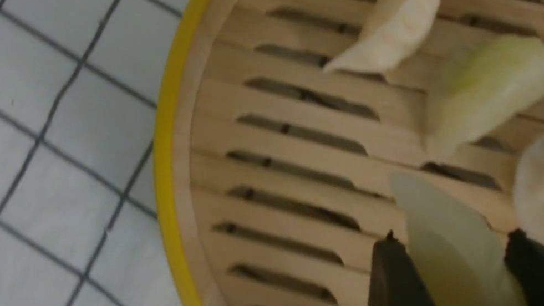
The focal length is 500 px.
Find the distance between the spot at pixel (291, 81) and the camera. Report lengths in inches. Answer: Roughly 8.1 inches
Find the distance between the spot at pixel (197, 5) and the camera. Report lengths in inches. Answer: Roughly 6.5 inches
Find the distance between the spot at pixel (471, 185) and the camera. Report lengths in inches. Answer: Roughly 7.8 inches
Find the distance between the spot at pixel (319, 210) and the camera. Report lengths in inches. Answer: Roughly 7.9 inches
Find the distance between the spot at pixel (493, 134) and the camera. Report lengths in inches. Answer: Roughly 7.8 inches
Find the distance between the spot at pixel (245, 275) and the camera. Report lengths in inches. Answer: Roughly 7.8 inches
